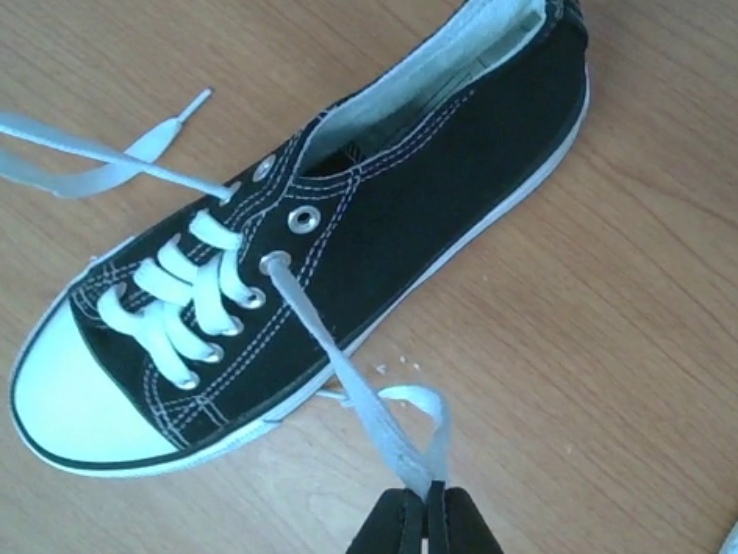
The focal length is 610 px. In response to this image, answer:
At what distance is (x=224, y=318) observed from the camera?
205 millimetres

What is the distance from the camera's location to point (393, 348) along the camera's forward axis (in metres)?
0.250

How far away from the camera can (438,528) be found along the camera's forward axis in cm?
7.1

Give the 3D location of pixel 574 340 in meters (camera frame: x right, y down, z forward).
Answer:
(0.081, 0.025, 0.234)

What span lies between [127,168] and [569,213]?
0.611 feet

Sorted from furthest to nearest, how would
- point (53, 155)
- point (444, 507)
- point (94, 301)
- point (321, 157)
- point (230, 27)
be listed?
point (53, 155) > point (230, 27) > point (94, 301) > point (321, 157) > point (444, 507)

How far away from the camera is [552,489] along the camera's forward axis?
0.237 m

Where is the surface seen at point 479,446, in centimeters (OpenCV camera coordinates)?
(4.5, 6.9, 24.3)

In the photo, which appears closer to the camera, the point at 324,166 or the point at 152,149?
the point at 324,166

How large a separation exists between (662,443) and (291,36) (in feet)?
0.720

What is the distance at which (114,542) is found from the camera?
11.08 inches

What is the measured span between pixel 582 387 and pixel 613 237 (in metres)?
0.060

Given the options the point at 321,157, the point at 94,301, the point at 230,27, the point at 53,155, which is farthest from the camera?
the point at 53,155

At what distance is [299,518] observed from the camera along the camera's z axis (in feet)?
0.858

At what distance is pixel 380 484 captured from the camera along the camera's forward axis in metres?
0.253

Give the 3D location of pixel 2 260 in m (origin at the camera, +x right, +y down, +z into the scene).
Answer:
(-0.165, -0.007, 0.288)

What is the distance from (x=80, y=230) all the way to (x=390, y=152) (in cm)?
16.2

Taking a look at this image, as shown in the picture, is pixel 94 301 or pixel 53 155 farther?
pixel 53 155

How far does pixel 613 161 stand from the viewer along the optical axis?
0.229m

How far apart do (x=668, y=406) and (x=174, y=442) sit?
18.7cm

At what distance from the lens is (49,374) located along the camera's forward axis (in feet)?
0.770

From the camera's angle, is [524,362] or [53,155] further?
[53,155]

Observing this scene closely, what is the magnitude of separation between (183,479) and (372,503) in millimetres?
85
